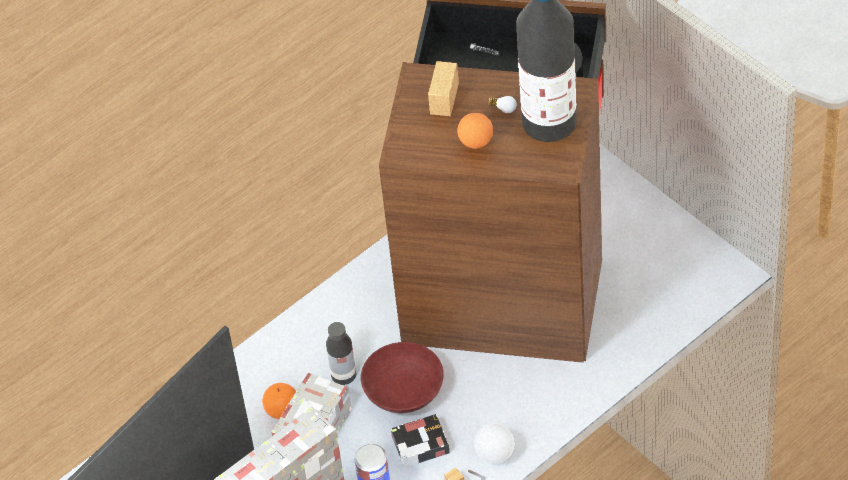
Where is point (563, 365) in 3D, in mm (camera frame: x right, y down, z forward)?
(239, 215, 4570)

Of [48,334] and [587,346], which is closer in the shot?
[587,346]

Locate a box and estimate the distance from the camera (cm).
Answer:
(420, 440), 446.1 cm

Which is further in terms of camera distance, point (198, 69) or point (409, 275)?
point (198, 69)

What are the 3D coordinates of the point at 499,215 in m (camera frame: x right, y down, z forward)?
(0.121, -0.039, 4.285)

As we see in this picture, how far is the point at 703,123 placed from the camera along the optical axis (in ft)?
14.854

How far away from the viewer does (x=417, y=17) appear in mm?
6330

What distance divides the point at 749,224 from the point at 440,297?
0.562m

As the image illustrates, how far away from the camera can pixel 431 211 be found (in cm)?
430.7

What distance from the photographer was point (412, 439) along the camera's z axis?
175.70 inches

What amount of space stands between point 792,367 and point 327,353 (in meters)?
1.463

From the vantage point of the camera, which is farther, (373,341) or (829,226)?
(829,226)

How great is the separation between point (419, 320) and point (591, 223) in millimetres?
350

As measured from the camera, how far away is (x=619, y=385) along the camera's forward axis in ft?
14.884

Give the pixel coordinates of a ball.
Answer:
[494,443]

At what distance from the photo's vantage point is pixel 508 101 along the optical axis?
4.269 meters

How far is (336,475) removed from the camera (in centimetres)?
425.5

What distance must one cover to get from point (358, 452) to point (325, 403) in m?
0.168

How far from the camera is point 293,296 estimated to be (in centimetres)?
584.5
